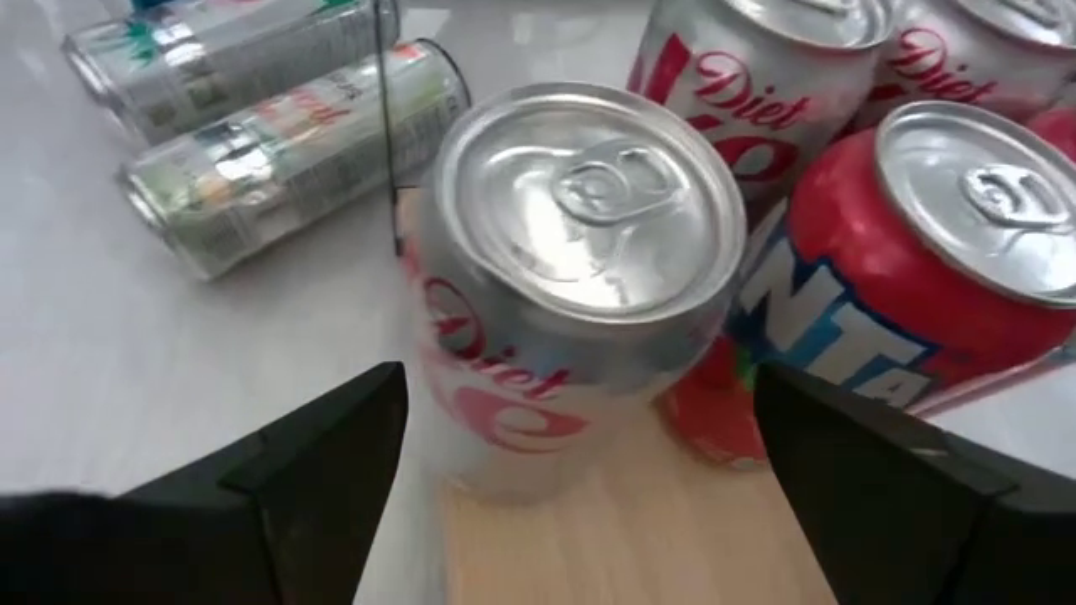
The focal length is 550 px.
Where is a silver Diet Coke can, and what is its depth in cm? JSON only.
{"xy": [981, 52], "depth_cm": 15.5}
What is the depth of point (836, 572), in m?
0.090
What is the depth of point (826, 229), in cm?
11.8
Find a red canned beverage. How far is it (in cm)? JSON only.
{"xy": [905, 296], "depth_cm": 10.9}
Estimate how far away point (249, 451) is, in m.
0.067
